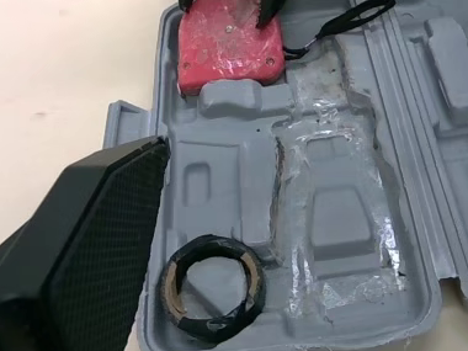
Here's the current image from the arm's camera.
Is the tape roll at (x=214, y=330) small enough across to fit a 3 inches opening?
Yes
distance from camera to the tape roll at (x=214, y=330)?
Around 7.4 inches
